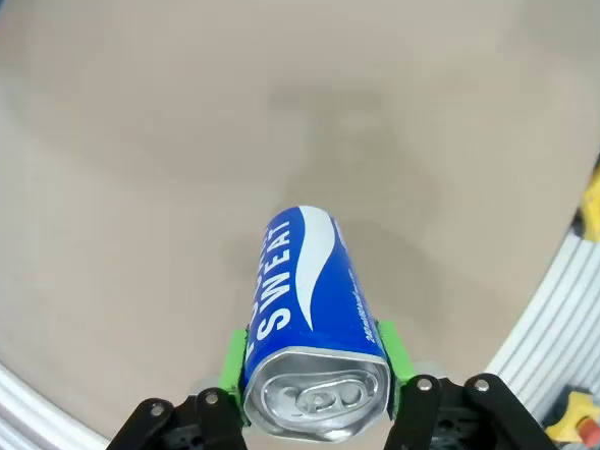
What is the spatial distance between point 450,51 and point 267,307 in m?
0.240

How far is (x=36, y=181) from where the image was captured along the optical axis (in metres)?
0.274

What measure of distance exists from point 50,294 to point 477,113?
40.7 centimetres

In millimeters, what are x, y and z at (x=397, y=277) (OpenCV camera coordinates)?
(76, 40, 277)

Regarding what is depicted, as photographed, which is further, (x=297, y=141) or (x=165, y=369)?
(x=165, y=369)

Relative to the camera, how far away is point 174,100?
10.27 inches

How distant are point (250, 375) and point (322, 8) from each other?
0.255m

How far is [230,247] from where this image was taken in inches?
10.93

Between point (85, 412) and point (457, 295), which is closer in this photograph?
point (457, 295)

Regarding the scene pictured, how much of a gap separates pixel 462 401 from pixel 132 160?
273 mm

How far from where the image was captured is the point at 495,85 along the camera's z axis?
0.820 feet

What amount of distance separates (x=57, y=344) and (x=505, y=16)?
51.2 cm

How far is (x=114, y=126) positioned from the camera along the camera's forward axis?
265 millimetres

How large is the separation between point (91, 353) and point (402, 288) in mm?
293

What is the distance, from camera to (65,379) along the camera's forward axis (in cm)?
30.8

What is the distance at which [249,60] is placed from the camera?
0.255m

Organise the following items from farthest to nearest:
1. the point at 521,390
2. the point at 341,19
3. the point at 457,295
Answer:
the point at 521,390 > the point at 457,295 > the point at 341,19

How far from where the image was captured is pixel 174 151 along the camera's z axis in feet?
0.876

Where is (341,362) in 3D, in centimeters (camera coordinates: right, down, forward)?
(1.3, 4.3, 10.9)

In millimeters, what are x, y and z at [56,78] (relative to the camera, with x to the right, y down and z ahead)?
(-215, -132, 259)

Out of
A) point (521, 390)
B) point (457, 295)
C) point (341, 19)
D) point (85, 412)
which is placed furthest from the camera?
point (521, 390)

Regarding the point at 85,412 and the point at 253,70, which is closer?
the point at 253,70

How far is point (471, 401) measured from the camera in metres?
0.091
